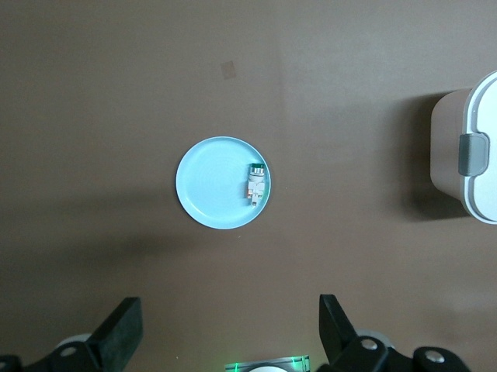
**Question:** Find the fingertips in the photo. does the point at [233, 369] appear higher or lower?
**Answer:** Lower.

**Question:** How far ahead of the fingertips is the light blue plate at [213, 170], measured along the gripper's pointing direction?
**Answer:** Approximately 43.3 cm.

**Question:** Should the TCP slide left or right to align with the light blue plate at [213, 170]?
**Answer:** Left.

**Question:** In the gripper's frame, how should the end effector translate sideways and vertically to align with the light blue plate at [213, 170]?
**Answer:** Left: 6.4 cm, up: 6.2 cm.

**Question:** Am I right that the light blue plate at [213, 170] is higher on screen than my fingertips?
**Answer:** Yes.

